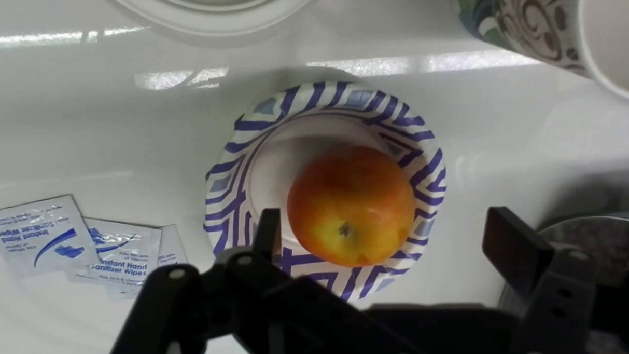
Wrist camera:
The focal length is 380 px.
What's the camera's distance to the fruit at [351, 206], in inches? 8.0 inches.
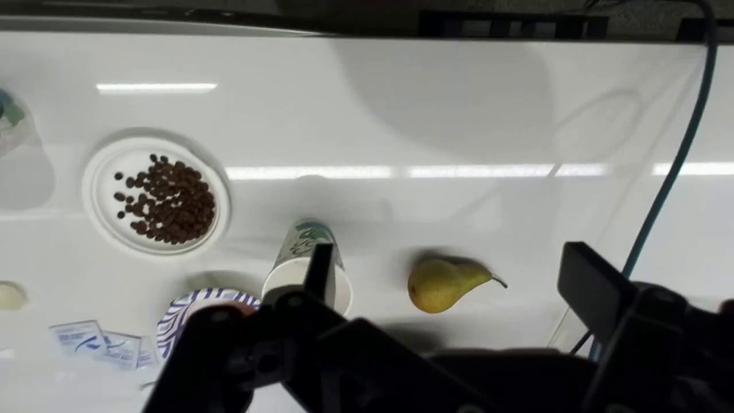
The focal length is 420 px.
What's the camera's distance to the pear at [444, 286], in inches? 19.2 inches.
